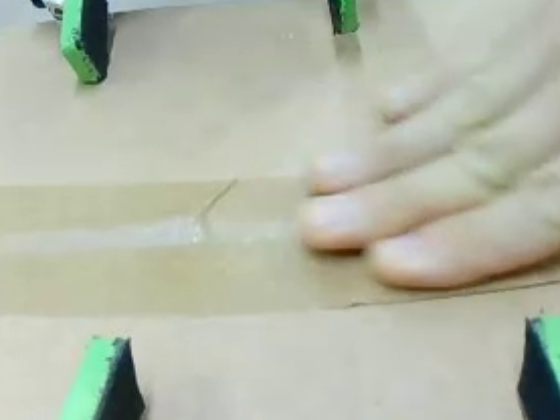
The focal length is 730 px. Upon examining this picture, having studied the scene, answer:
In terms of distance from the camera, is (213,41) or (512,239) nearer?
(512,239)

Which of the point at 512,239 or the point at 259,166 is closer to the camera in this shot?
the point at 512,239

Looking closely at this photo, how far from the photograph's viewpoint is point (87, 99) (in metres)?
0.243

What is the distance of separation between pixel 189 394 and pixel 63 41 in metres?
0.142

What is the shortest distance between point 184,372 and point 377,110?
110 millimetres

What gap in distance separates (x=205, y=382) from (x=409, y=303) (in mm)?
51

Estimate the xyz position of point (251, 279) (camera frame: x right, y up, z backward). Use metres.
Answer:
(-0.007, -0.017, -0.173)

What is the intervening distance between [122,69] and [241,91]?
0.048 meters

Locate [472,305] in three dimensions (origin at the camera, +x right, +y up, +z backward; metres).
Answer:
(0.045, -0.023, -0.167)

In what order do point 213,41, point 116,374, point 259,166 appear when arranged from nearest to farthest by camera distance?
point 116,374 < point 259,166 < point 213,41

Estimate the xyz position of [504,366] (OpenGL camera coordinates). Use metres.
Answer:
(0.047, -0.034, -0.148)

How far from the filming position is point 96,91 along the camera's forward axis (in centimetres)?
24.7

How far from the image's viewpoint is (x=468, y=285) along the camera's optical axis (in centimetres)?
17.6

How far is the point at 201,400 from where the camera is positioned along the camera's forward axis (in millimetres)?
149

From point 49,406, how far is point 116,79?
13.6 centimetres

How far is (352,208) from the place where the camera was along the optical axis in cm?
18.6

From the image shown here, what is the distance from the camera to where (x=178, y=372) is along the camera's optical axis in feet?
0.506

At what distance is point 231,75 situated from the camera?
0.812 ft

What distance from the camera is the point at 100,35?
25.3 cm

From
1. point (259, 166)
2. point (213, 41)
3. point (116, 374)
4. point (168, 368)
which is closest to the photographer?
point (116, 374)

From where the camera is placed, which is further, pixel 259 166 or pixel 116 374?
pixel 259 166

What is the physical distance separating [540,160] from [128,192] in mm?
110

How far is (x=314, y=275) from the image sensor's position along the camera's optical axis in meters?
0.179
